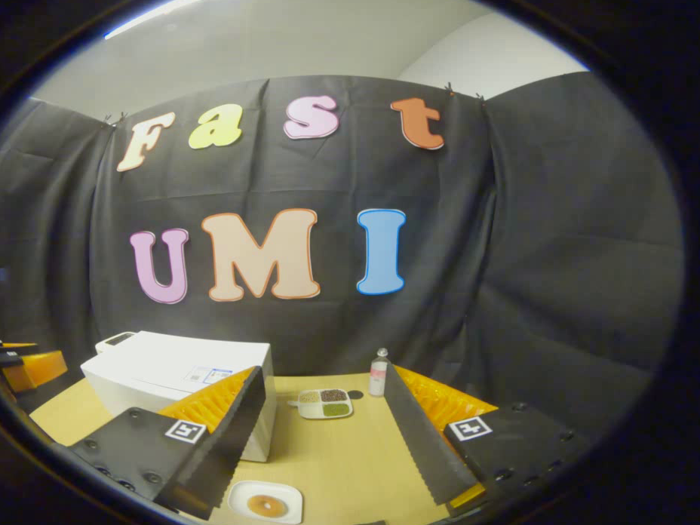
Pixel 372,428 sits 51.4 centimetres from the camera.
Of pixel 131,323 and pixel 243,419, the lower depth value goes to pixel 243,419.
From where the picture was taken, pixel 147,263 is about 65.7 centimetres away.
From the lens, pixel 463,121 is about 78.0 centimetres away.
